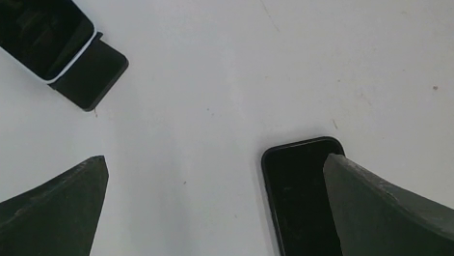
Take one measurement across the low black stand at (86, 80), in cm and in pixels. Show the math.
True size ≈ 6.8 cm
Opposite edges: (69, 99), (115, 50)
Size in pixels = √((115 - 69)² + (99 - 50)²) = 67 px
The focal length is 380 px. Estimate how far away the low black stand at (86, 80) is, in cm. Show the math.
Distance from the camera = focal length · true size / size in pixels = 380 · 6.8 / 67 = 38.6 cm
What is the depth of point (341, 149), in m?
0.343
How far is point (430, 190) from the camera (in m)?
0.333
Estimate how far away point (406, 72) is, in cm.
37.1
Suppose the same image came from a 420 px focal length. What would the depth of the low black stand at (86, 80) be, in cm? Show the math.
Distance from the camera = focal length · true size / size in pixels = 420 · 6.8 / 67 = 42.6 cm
